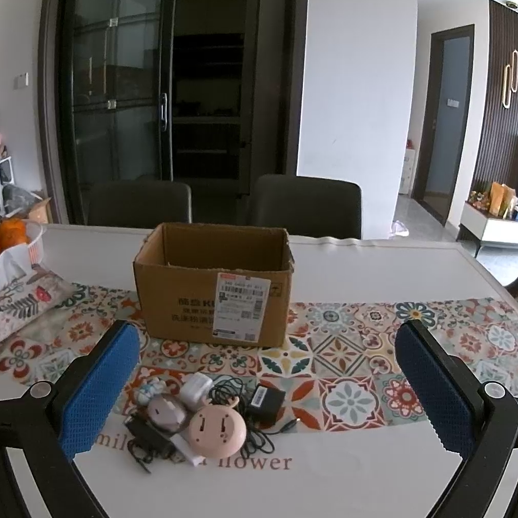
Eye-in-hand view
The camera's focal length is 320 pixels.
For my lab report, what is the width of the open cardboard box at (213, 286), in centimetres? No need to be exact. 23
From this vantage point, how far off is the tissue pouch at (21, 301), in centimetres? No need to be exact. 46
